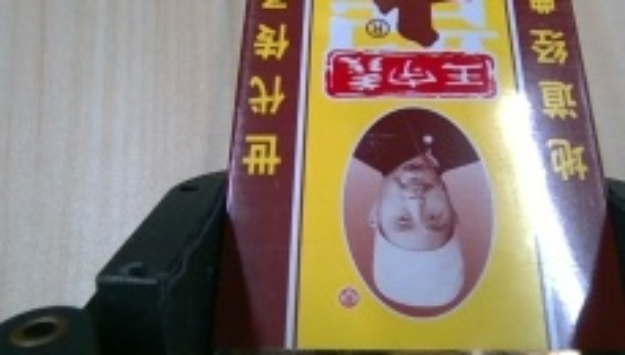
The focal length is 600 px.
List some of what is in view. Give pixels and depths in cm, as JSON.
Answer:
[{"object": "box", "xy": [416, 47], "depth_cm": 9.0}]

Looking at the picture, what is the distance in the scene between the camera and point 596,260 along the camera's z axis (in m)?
0.076

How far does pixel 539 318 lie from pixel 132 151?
0.087m

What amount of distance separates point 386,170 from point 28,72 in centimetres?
9.1

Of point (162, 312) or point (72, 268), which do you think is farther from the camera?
point (72, 268)

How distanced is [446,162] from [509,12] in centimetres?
2.9

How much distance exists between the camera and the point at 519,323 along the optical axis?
73 mm

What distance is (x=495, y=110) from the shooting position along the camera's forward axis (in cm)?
8.5

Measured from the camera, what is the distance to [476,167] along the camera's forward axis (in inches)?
3.21

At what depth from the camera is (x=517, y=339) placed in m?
0.072

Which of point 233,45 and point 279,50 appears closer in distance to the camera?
point 279,50

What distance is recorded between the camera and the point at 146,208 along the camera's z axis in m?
0.120

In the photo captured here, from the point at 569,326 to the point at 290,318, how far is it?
0.114ft

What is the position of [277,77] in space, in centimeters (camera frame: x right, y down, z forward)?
(-0.5, -1.5, 8.9)

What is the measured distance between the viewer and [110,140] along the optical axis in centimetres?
12.6

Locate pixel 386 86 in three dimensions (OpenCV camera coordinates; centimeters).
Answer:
(1.1, -1.4, 8.8)

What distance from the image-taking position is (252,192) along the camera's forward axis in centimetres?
8.3
